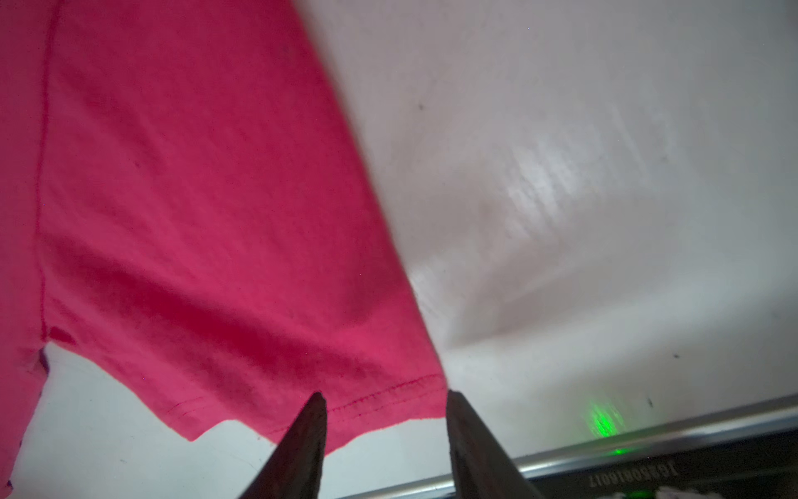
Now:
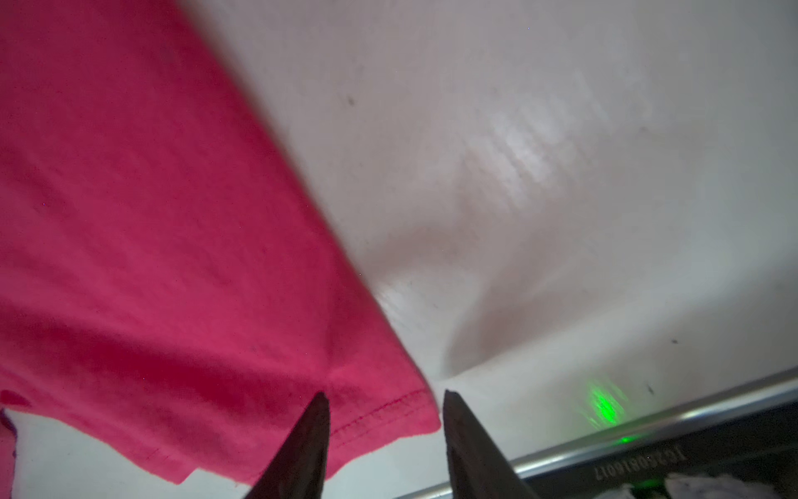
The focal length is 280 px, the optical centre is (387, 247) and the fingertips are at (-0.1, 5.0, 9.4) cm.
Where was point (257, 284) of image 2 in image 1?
[307, 255]
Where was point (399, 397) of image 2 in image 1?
[415, 378]
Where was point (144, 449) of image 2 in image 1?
[166, 402]
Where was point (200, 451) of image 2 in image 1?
[233, 400]
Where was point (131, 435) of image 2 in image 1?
[158, 386]
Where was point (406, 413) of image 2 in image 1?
[420, 394]
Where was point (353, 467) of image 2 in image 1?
[365, 440]
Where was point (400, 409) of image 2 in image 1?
[415, 390]
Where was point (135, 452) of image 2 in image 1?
[158, 404]
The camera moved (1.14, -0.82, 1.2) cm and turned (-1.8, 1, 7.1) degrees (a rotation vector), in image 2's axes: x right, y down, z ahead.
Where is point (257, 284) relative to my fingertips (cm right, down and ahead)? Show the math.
Match in image 1: (307, 255)
Lens distortion: small
Corrected for the turn = (307, 255) rotated by (1.8, -1, -7.1) degrees = (303, 256)
Parallax in x = 303 − 257 = 46 px
Pixels from centre = 303 − 387 = -84 px
Depth = (focal length × move right − pixels from centre × move ahead) / parallax = (280 × 1.14 − (-84) × 1.2) / 46 = (319.2 − (-100.8)) / 46 = 420 / 46 = 9.1 cm
Right of the camera = (x − centre x) × depth / focal length = (257 − 387) × 9.1 / 280 = -4.2 cm
Down from the camera = (y − centre y) × depth / focal length = (284 − 247) × 9.1 / 280 = 1.2 cm
From the fingertips = (right, down, depth) − fingertips = (-4.2, 1.2, 9.1) − (-0.1, 5.0, 9.4) = (-4.1, -3.8, -0.3) cm
Is that point where the fingertips would close? no
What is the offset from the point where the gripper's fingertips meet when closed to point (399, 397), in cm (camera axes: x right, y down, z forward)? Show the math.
Match in image 1: (415, 378)
Lens distortion: small
Corrected for the turn = (415, 378) rotated by (1.8, -1, -7.1) degrees = (425, 363)
Parallax in y = 363 − 397 = -34 px
Pixels from centre = 363 − 247 = 116 px
Depth = (focal length × move down − pixels from centre × move ahead) / parallax = (280 × (-0.82) − 116 × 1.2) / (-34) = (-229.6 − 139.2) / (-34) = -368.8 / (-34) = 10.8 cm
Right of the camera ≈ 0.5 cm
Down from the camera ≈ 5.4 cm
From the fingertips = (right, down, depth) − fingertips = (0.5, 5.4, 10.8) − (-0.1, 5.0, 9.4) = (0.6, 0.4, 1.4) cm
Is that point where the fingertips would close? maybe
